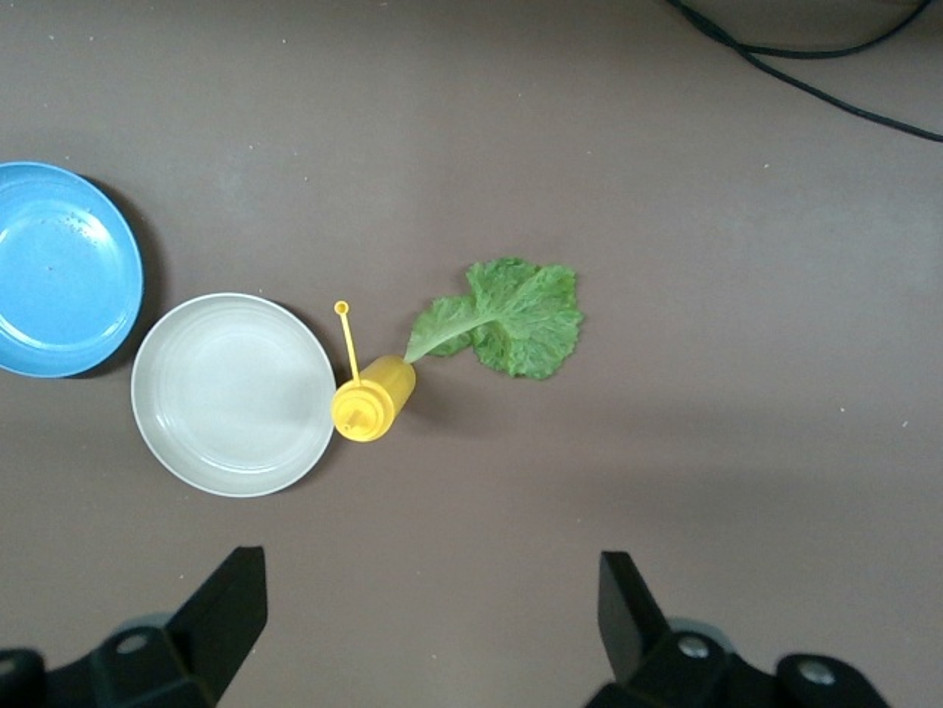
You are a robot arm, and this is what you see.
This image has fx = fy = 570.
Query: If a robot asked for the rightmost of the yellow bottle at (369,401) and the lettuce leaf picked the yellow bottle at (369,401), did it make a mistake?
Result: yes
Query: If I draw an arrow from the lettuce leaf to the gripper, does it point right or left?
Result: left
